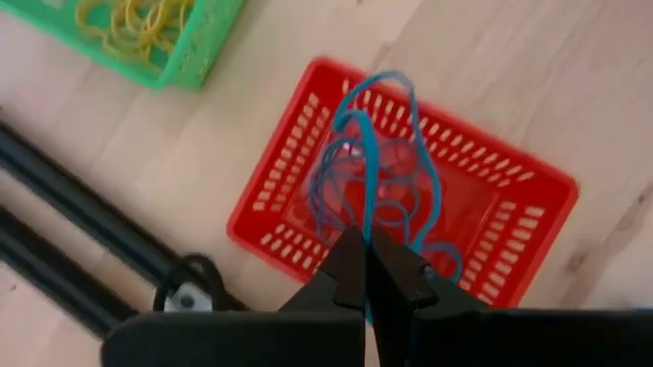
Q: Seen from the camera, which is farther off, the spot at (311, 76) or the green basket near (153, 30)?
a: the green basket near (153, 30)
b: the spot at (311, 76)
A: a
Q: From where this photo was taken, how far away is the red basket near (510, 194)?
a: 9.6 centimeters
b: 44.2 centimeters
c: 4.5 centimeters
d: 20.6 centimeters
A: d
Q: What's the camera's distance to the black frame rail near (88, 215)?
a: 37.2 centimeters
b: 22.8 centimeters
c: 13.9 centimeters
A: b
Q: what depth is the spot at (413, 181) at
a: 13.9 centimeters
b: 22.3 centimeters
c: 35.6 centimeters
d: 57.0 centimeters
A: b
